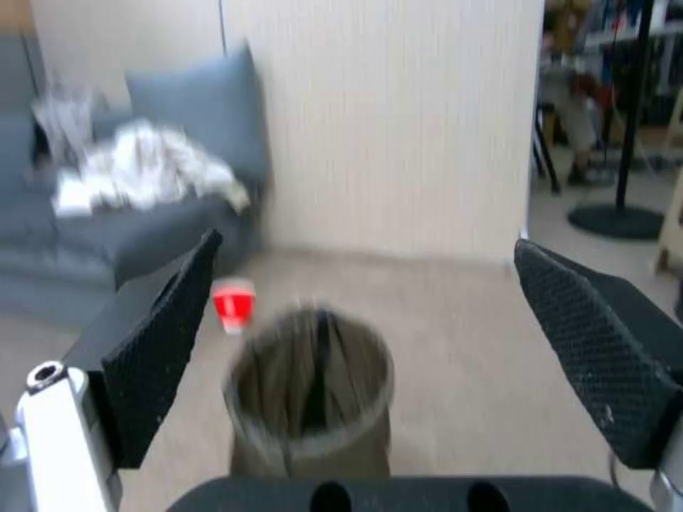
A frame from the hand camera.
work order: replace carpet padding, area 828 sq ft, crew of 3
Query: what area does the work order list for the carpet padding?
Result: the work order lists 828 sq ft.
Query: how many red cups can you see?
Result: just one
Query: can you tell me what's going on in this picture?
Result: a robot gripper's two black fingers are open in front of a trash can and a red cup, with a grey couch holding a pillow and some crumpled white cloth behind them.
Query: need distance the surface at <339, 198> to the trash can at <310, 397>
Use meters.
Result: 0.97 m.
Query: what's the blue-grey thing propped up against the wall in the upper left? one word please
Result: pillow
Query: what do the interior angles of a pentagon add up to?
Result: they add up to 540 degrees.
